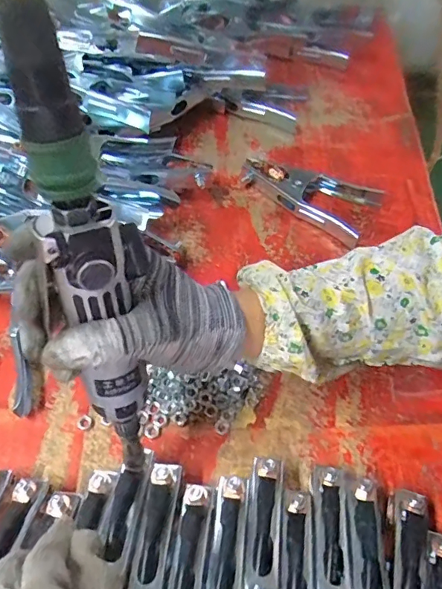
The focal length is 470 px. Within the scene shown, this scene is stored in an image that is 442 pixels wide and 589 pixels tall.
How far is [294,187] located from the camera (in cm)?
53.4

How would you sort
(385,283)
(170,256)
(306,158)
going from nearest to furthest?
(385,283) < (170,256) < (306,158)

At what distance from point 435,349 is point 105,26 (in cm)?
50.2

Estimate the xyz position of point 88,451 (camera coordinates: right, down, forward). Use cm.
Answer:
(-11.5, 13.7, 40.6)

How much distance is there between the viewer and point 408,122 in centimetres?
61.9

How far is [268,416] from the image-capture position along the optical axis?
0.424 m

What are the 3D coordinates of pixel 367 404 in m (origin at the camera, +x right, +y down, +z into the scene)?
(0.134, 0.101, 0.427)

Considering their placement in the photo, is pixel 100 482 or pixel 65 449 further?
pixel 65 449

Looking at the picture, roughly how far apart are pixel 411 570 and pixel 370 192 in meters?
0.382

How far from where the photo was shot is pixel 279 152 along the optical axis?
587 millimetres

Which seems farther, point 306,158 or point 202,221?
point 306,158

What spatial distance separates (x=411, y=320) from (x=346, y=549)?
16.3 centimetres

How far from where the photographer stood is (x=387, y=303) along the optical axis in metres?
0.316

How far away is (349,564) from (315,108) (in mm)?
531

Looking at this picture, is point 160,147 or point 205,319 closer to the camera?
point 205,319

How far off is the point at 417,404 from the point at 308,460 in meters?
0.116

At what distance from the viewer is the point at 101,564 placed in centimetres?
29.1

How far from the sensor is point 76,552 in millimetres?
296

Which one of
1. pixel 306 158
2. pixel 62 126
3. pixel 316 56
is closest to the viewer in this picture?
pixel 62 126

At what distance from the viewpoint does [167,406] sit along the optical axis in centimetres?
42.2

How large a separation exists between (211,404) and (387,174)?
0.373m

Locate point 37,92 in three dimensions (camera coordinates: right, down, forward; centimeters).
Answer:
(-6.8, -7.5, 17.3)

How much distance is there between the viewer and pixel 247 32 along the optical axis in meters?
0.638
